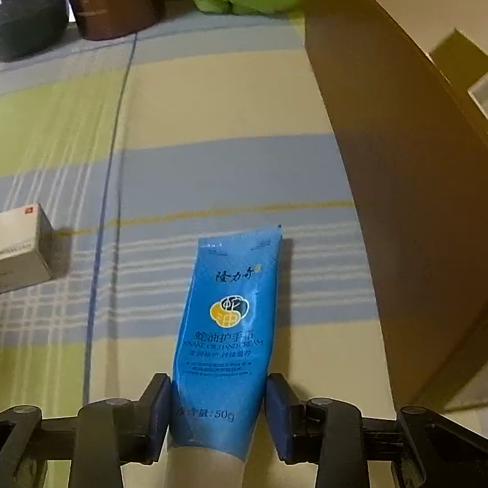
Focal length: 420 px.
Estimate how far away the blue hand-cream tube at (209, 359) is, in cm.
14.9
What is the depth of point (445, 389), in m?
0.131
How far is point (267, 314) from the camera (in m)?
0.161
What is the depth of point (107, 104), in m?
0.327
